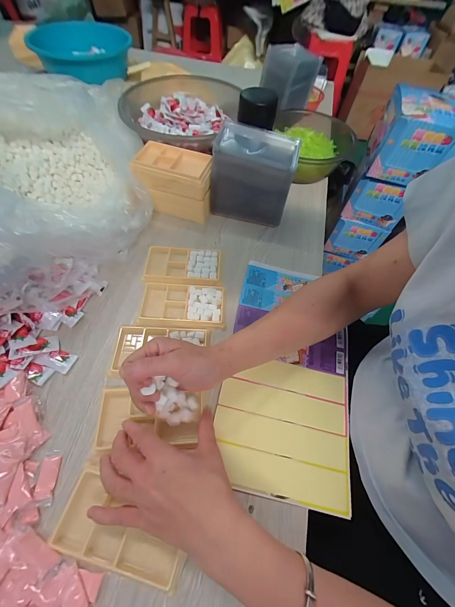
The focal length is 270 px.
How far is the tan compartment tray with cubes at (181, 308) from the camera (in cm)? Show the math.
Opposite edges: (141, 303), (223, 309)
Real size: about 13.0 cm
Apparent size = sqrt((223 - 141)^2 + (309 - 303)^2) = 82 px
Distance = focal length * real size / apparent size = 270 * 13.0 / 82 = 42.8 cm
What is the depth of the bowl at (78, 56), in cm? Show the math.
Opposite edges: (24, 42), (127, 57)
Real size: about 31.8 cm
Apparent size = sqrt((127 - 24)^2 + (57 - 42)^2) = 104 px
Distance = focal length * real size / apparent size = 270 * 31.8 / 104 = 82.6 cm
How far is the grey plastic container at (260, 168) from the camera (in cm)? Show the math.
Opposite edges: (260, 129), (238, 220)
Real size: about 17.5 cm
Apparent size = sqrt((260 - 238)^2 + (220 - 129)^2) = 94 px
Distance = focal length * real size / apparent size = 270 * 17.5 / 94 = 50.3 cm
